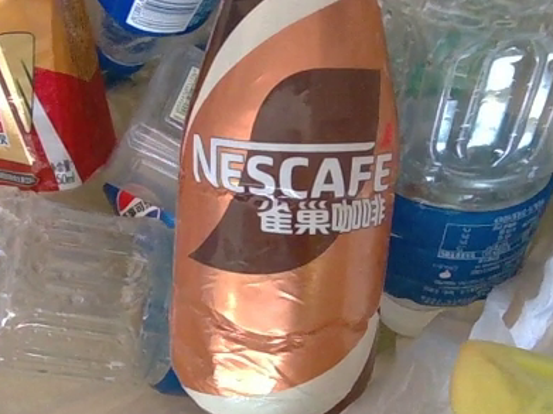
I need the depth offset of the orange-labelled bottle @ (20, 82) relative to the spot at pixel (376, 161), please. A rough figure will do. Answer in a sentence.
Behind the spot at pixel (376, 161), at a greater camera distance, sits the orange-labelled bottle @ (20, 82), by 7 centimeters.

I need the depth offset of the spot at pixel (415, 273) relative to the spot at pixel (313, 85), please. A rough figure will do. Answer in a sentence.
Behind the spot at pixel (313, 85), at a greater camera distance, sits the spot at pixel (415, 273), by 5 centimeters.

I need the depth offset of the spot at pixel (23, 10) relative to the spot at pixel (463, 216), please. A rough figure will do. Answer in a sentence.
Behind the spot at pixel (463, 216), at a greater camera distance, sits the spot at pixel (23, 10), by 3 centimeters.

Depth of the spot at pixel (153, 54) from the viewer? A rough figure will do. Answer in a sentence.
Relative to the camera, the spot at pixel (153, 54) sits at a depth of 22 centimeters.

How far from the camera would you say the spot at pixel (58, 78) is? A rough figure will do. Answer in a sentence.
The spot at pixel (58, 78) is at a depth of 20 centimeters.

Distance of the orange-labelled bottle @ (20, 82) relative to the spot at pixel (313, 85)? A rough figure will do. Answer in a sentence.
As the crow flies, the spot at pixel (313, 85) to the orange-labelled bottle @ (20, 82) is 13 centimeters.

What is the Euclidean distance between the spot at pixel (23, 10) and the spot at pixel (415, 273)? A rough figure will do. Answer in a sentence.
A straight line from the spot at pixel (23, 10) to the spot at pixel (415, 273) would be 16 centimeters long.

